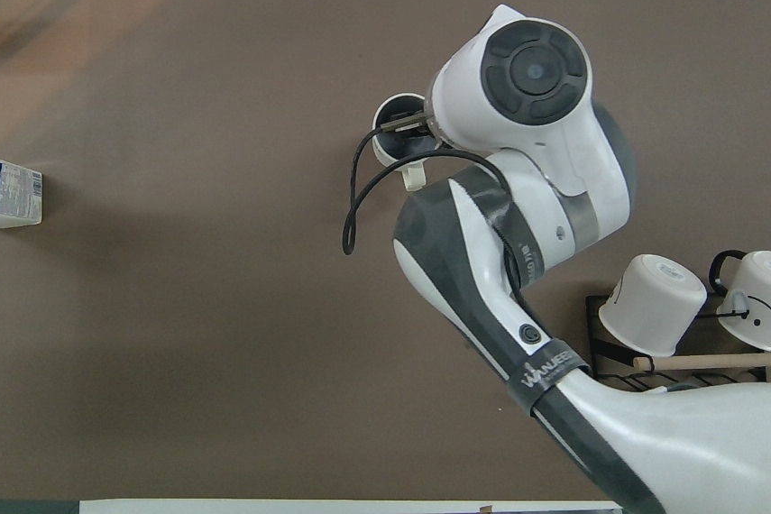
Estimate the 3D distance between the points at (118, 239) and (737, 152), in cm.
86.3
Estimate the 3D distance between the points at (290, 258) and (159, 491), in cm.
34.9
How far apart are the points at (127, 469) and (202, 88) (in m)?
0.522
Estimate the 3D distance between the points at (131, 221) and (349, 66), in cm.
37.3
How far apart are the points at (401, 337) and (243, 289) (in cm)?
22.6
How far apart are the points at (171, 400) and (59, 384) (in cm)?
14.8
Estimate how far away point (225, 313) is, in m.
0.844
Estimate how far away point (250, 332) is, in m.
0.839
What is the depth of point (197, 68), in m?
0.878
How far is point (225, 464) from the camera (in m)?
0.816
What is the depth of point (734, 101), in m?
0.875
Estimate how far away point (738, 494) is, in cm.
31.3
